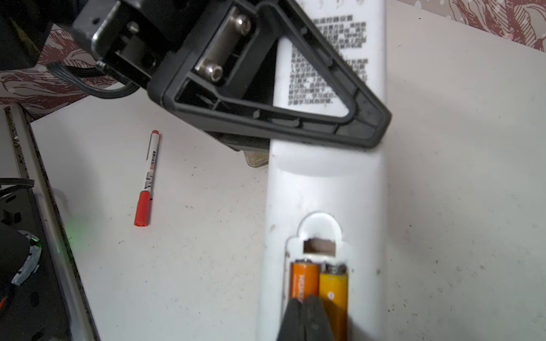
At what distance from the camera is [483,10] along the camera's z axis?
18.87 inches

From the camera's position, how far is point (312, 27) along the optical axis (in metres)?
0.10

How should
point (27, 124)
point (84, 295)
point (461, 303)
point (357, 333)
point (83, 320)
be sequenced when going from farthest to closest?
point (27, 124) > point (84, 295) > point (83, 320) > point (461, 303) > point (357, 333)

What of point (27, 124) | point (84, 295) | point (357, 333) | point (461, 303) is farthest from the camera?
point (27, 124)

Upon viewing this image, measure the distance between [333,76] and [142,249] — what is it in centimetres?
28.9

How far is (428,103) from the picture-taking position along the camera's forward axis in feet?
1.24

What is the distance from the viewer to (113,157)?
40.1 centimetres

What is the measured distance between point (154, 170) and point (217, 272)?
0.16 meters

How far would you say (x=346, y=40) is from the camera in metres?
0.11

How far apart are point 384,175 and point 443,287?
210 millimetres

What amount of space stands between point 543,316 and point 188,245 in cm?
33.5

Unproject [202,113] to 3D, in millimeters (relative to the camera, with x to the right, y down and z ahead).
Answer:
(-25, -20, 105)

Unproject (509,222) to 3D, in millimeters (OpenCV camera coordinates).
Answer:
(249, 52, 263)

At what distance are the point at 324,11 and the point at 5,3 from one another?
14.7 cm

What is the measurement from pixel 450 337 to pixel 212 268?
222 mm

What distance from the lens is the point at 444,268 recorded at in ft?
0.82

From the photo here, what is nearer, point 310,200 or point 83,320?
point 310,200

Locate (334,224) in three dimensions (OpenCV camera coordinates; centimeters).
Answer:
(2.3, 1.8, 9.9)

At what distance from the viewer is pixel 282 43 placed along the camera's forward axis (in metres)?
0.12

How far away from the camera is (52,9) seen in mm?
154

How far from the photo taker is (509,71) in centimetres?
39.2

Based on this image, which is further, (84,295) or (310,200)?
(84,295)

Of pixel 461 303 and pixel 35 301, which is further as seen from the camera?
pixel 35 301
